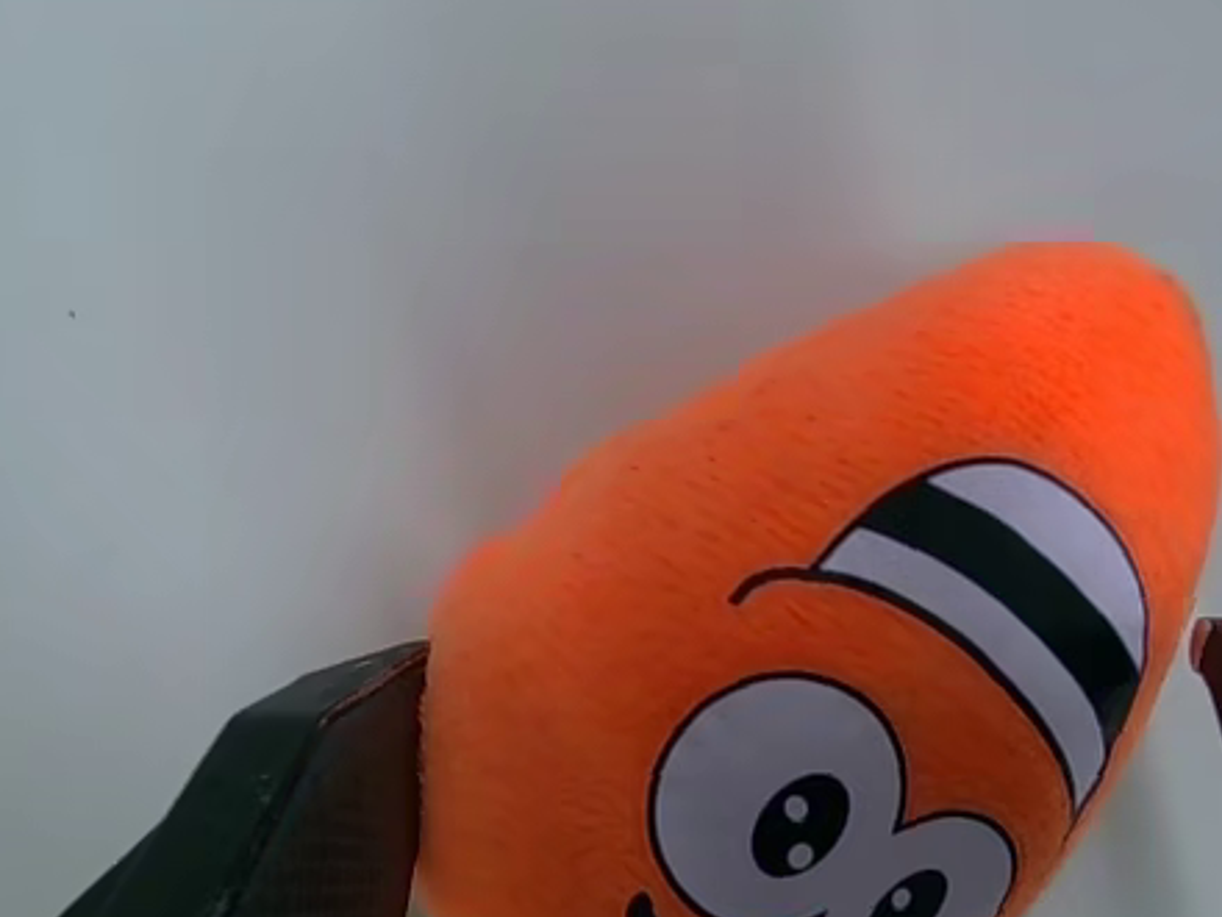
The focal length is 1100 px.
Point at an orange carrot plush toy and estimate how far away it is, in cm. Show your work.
Position in the image: (790, 698)
Edges: (428, 913), (1218, 482)
Size in pixels = √((1218 − 428)² + (913 − 482)²) = 900 px
True size ≈ 7.7 cm
Distance from the camera = focal length × true size / size in pixels = 1100 × 7.7 / 900 = 9.4 cm
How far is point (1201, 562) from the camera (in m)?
0.095
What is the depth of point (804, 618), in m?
0.088
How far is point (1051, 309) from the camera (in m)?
0.091
